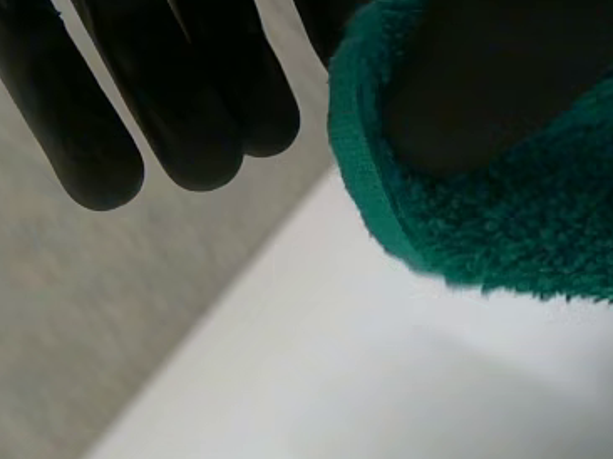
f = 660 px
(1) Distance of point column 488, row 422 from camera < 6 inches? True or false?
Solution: False.
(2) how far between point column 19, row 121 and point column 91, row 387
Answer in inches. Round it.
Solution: 10 inches.
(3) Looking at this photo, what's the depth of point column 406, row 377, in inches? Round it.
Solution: 13 inches.
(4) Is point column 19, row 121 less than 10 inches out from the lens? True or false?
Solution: False.
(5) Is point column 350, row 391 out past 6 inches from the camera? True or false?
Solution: True.
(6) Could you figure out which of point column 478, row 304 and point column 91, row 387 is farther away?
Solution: Point column 91, row 387.
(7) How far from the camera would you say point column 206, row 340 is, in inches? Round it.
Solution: 22 inches.
